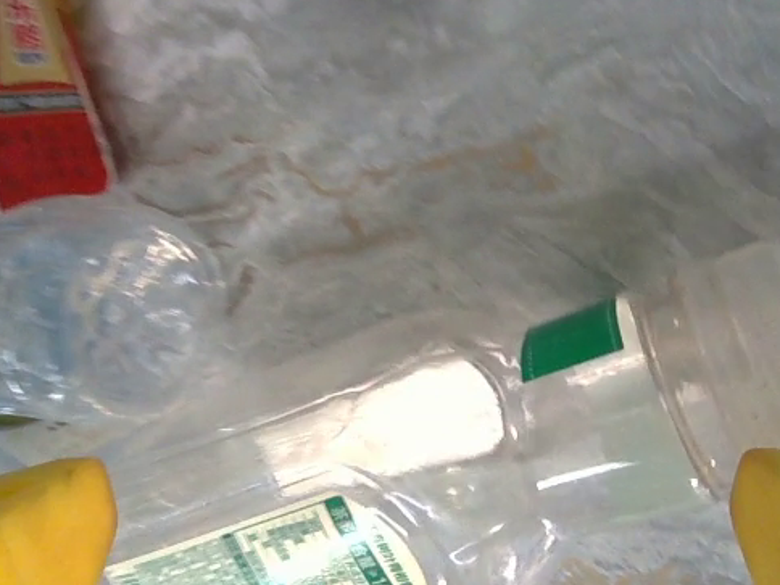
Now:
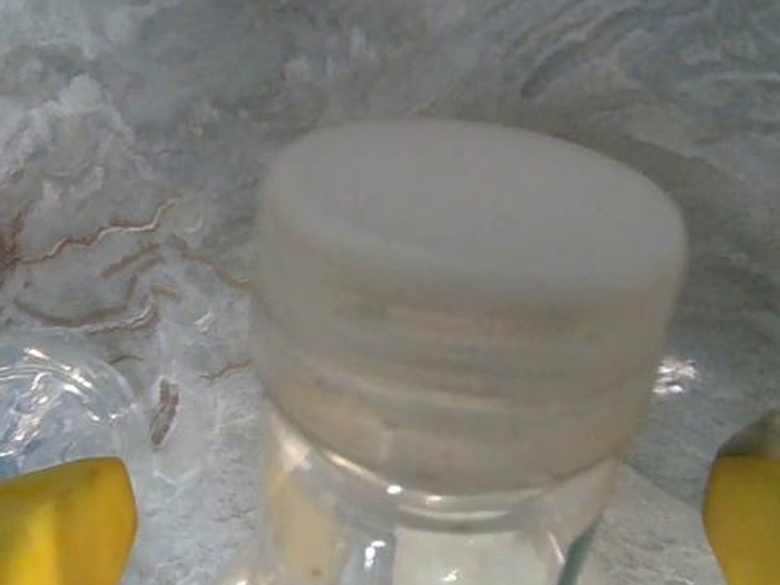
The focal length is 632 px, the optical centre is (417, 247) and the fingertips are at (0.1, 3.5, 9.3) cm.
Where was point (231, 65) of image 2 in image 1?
[350, 37]
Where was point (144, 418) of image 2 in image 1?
[224, 292]
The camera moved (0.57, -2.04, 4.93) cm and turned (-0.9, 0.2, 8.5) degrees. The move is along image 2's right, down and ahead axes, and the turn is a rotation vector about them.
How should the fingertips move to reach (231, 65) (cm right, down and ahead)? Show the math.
Same point in image 1: (350, 37)
Lens distortion: small
Without the rotation = (350, 37) rotated by (0.9, -0.2, -8.5) degrees = (316, 38)
Disparity in x = 316 - 231 = 85 px
Pixels from centre = 316 - 417 = -101 px
Depth = (focal length * move right - pixels from centre * move ahead) / disparity = (632 * 0.57 - (-101) * 4.93) / 85 = (360.24 - (-497.93)) / 85 = 858.17 / 85 = 10.1 cm
Right of the camera = (x - centre x) * depth / focal length = (231 - 417) * 10.1 / 632 = -3.0 cm
Down from the camera = (y - centre y) * depth / focal length = (65 - 247) * 10.1 / 632 = -2.9 cm
From the fingertips = (right, down, depth) - fingertips = (-3.0, -2.9, 10.1) - (0.1, 3.5, 9.3) = (-3.1, -6.4, 0.8) cm
Between the fingers? no
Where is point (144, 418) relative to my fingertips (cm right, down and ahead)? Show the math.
Same point in image 1: (224, 292)
Lens distortion: small
Without the rotation = (224, 292) rotated by (0.9, -0.2, -8.5) degrees = (230, 310)
Disparity in y = 310 - 418 = -108 px
Pixels from centre = 310 - 247 = 63 px
Depth = (focal length * move down - pixels from centre * move ahead) / disparity = (632 * (-2.04) - 63 * 4.93) / (-108) = (-1289.28 - 310.59) / (-108) = -1599.87 / (-108) = 14.8 cm
Right of the camera = (x - centre x) * depth / focal length = (144 - 417) * 14.8 / 632 = -6.4 cm
Down from the camera = (y - centre y) * depth / focal length = (418 - 247) * 14.8 / 632 = 4.0 cm
From the fingertips = (right, down, depth) - fingertips = (-6.4, 4.0, 14.8) - (0.1, 3.5, 9.3) = (-6.5, 0.5, 5.5) cm
Between the fingers? no
